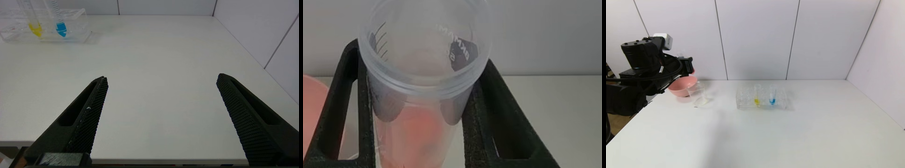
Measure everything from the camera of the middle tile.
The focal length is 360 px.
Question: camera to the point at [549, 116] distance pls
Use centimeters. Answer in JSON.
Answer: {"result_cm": 44.6}

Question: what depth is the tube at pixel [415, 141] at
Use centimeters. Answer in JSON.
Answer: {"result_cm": 11.6}

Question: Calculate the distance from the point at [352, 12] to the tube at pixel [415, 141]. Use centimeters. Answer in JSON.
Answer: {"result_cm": 30.2}

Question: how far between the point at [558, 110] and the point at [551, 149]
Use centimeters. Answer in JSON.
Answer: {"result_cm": 5.7}

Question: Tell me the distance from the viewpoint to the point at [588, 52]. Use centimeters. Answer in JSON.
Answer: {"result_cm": 47.1}

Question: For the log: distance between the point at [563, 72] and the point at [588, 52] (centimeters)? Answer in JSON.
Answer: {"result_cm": 3.9}

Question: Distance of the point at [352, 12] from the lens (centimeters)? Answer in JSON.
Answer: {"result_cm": 38.5}

